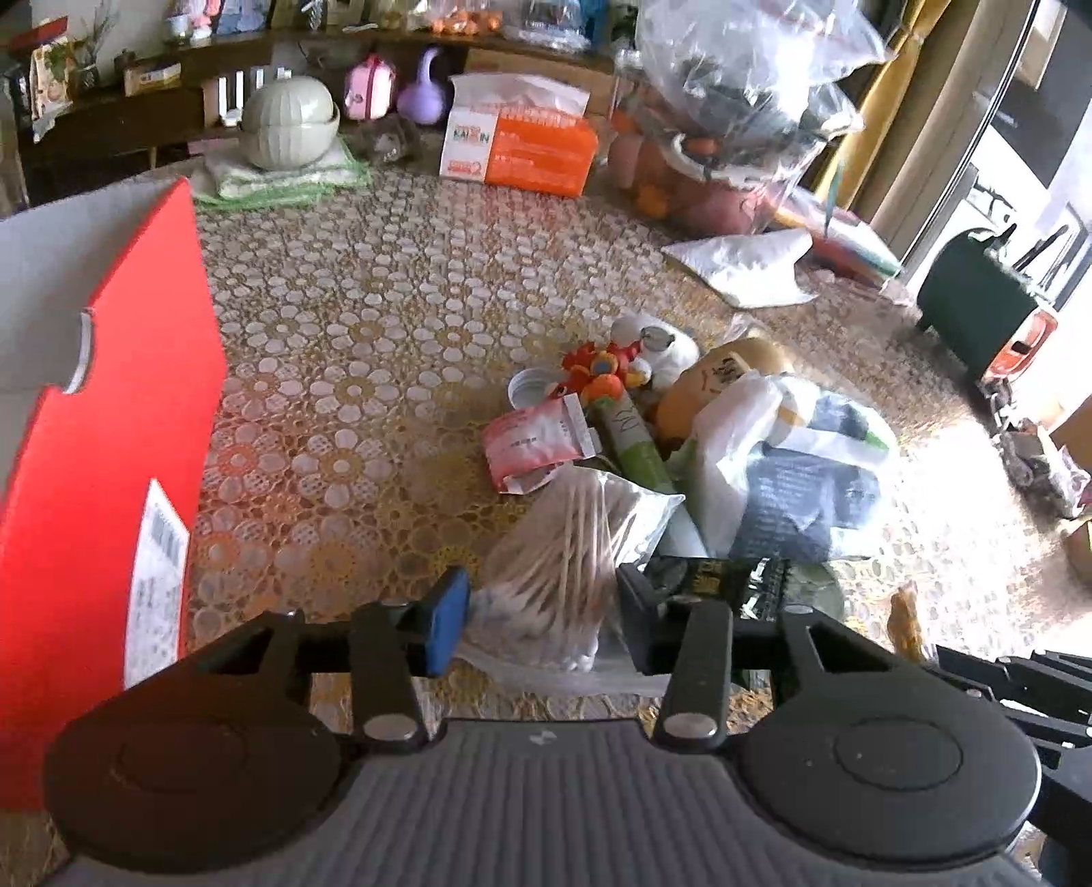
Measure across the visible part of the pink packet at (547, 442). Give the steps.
Real size ≈ 4.4 cm
Edge pixels: (488, 463), (588, 428)
Size in pixels = √((588 - 488)² + (463 - 428)²) = 106 px
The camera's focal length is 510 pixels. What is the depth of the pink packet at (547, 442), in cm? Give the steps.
Distance from the camera = focal length × real size / size in pixels = 510 × 4.4 / 106 = 21.2 cm
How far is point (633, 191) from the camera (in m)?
0.434
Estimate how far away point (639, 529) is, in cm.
16.4
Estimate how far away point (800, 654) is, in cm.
7.4
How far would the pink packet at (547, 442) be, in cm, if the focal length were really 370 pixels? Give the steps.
Distance from the camera = focal length × real size / size in pixels = 370 × 4.4 / 106 = 15.4 cm
